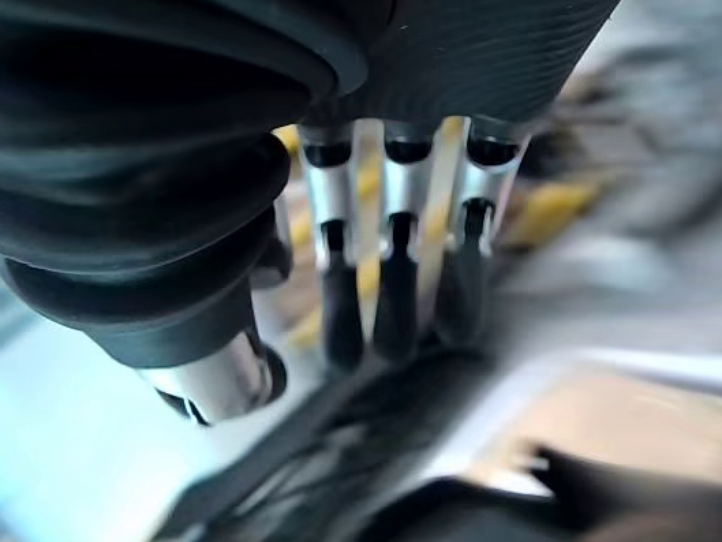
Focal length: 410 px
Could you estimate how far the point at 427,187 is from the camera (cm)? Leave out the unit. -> 12.0
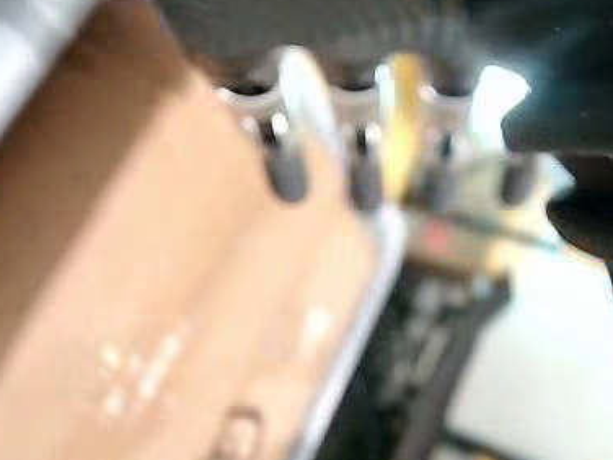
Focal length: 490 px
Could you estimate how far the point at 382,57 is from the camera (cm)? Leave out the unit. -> 10.1
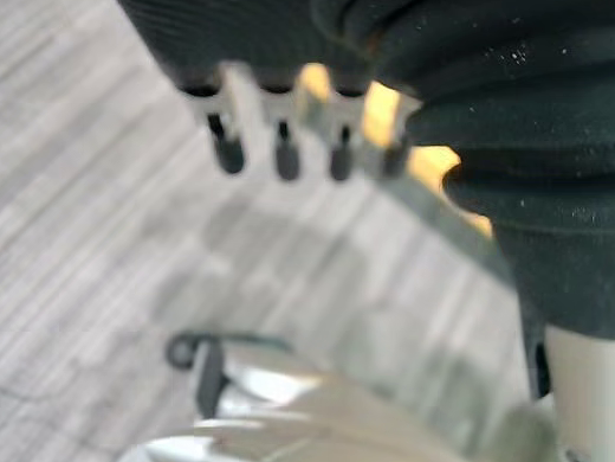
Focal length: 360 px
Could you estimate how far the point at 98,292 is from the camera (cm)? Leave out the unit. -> 46.9
